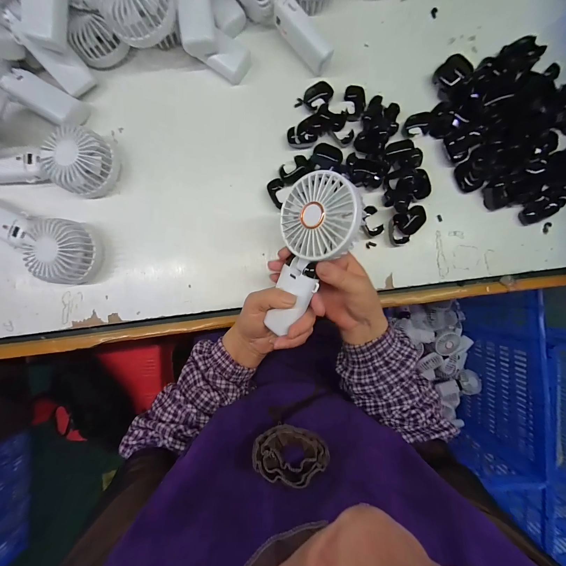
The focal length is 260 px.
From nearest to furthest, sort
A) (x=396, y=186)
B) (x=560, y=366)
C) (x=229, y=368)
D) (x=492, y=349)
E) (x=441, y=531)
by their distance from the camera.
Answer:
(x=441, y=531) → (x=229, y=368) → (x=396, y=186) → (x=492, y=349) → (x=560, y=366)

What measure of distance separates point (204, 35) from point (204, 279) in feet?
1.045

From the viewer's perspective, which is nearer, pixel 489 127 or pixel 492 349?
pixel 489 127

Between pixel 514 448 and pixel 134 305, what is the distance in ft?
4.139

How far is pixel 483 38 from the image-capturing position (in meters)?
0.400

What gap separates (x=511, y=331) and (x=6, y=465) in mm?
2077

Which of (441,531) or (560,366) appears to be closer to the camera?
(441,531)

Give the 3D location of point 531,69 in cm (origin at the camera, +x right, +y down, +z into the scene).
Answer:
(37.0, -31.8, 39.1)

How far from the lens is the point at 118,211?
389mm

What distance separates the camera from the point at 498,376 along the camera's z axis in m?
0.967

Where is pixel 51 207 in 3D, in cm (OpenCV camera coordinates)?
(-34.8, -11.3, 39.6)

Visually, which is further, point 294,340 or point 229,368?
point 229,368

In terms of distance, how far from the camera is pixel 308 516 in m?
0.213

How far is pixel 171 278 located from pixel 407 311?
74.3 centimetres

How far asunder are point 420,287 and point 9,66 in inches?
25.40

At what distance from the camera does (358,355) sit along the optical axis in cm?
33.9

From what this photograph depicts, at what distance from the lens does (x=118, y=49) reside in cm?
36.9

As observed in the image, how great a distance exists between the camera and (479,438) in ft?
3.457

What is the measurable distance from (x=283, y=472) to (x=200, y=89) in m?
0.499

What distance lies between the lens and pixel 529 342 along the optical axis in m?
0.838

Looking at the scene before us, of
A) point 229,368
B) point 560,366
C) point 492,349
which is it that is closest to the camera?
point 229,368

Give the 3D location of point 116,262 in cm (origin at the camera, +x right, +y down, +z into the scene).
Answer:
(-24.4, -3.0, 38.6)

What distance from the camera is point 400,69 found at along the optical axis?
39.1 centimetres
